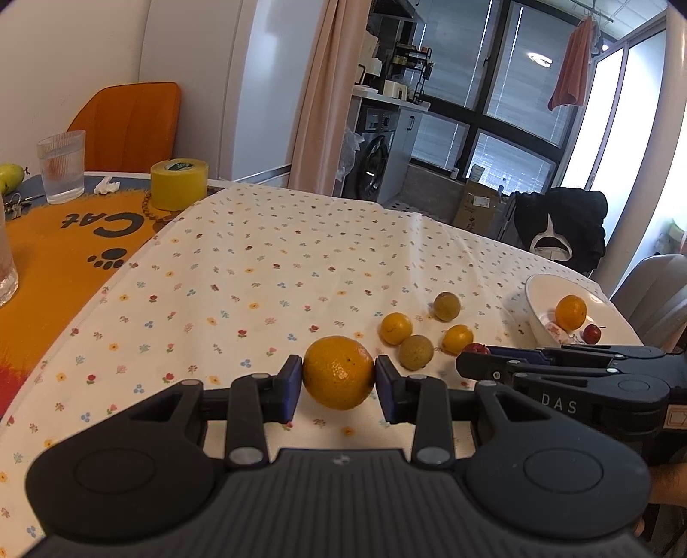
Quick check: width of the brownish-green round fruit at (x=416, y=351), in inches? 1.0 in.
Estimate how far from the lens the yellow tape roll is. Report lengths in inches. 13.5 in.
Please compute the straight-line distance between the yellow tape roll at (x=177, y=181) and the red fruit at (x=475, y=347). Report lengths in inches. 14.5 in.
